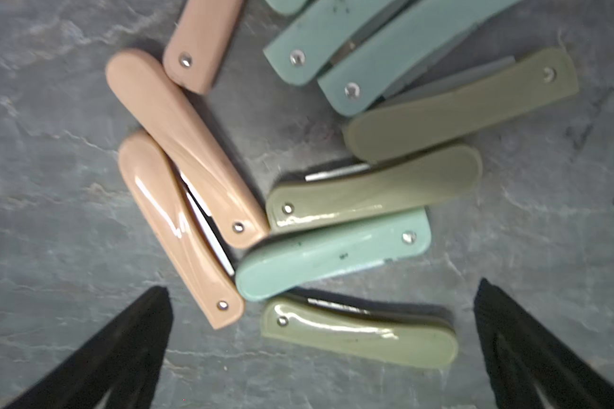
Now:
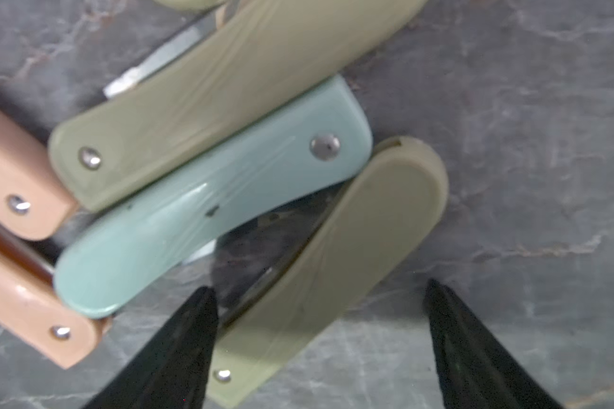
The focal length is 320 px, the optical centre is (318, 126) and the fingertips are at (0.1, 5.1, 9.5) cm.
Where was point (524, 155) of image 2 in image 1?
[497, 258]
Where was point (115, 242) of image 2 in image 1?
[284, 260]
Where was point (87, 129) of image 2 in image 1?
[292, 196]
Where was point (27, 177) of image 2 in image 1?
[252, 214]
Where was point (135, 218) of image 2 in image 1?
[301, 250]
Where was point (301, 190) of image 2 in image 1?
[391, 255]
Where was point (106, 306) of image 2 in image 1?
[260, 295]
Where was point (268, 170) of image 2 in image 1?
[378, 242]
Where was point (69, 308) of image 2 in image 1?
[237, 291]
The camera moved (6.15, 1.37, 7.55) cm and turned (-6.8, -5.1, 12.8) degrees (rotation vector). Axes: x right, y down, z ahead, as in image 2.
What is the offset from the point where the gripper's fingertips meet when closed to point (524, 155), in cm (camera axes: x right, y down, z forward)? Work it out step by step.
Match in image 1: (497, 258)
Lens distortion: small
Corrected for the turn = (497, 258) rotated by (6.8, 5.1, -12.8) degrees = (551, 176)
Disparity in x = 551 - 524 = 27 px
Pixels from centre = 551 - 318 = 233 px
Depth = (focal length * move right - pixels from centre * move ahead) / disparity = (320 * 6.15 - 233 * 7.55) / 27 = (1968 - 1759.15) / 27 = 208.85 / 27 = 7.7 cm
Right of the camera = (x - centre x) * depth / focal length = (524 - 318) * 7.7 / 320 = 5.0 cm
Down from the camera = (y - centre y) * depth / focal length = (155 - 126) * 7.7 / 320 = 0.7 cm
From the fingertips = (right, down, depth) - fingertips = (5.0, 0.7, 7.7) - (0.1, 5.1, 9.5) = (4.9, -4.4, -1.8) cm
Between the fingers? no
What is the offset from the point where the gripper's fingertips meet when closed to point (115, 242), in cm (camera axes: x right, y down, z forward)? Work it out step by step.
Match in image 1: (284, 260)
Lens distortion: small
Corrected for the turn = (284, 260) rotated by (6.8, 5.1, -12.8) degrees = (338, 218)
Disparity in x = 338 - 115 = 223 px
Pixels from centre = 338 - 318 = 20 px
Depth = (focal length * move right - pixels from centre * move ahead) / disparity = (320 * 6.15 - 20 * 7.55) / 223 = (1968 - 151) / 223 = 1817 / 223 = 8.1 cm
Right of the camera ≈ -5.2 cm
Down from the camera ≈ 2.8 cm
From the fingertips = (right, down, depth) - fingertips = (-5.2, 2.8, 8.1) - (0.1, 5.1, 9.5) = (-5.3, -2.3, -1.4) cm
Between the fingers? no
